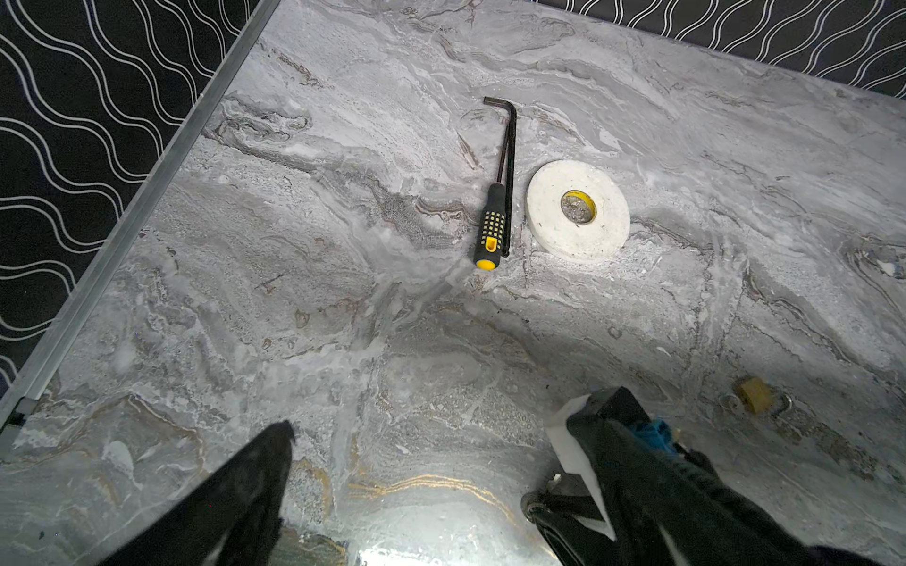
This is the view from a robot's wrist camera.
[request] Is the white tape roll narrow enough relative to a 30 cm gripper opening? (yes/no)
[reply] yes
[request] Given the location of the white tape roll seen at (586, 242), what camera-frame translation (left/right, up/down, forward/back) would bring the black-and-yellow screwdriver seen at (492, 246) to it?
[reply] right 10.5 cm, up 0.6 cm, forward 3.3 cm
